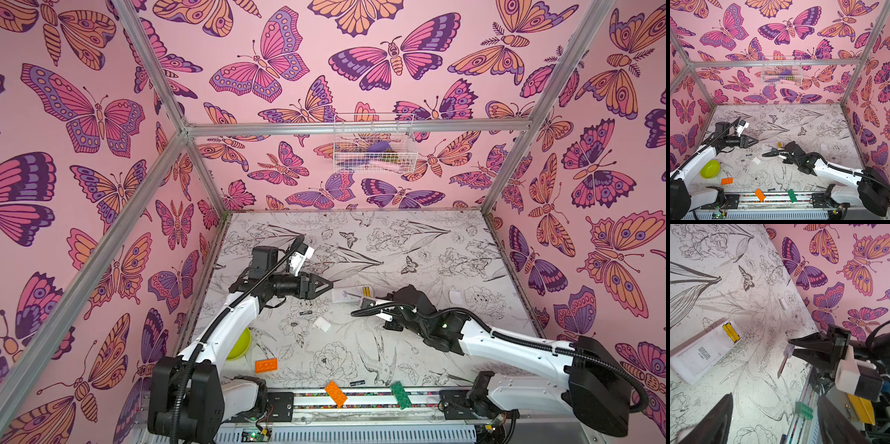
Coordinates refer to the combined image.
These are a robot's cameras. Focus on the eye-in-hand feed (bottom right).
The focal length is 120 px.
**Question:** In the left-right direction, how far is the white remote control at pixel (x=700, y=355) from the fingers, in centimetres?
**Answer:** 13cm to the left.

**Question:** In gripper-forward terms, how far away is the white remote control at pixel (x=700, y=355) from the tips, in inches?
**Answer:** 5in.

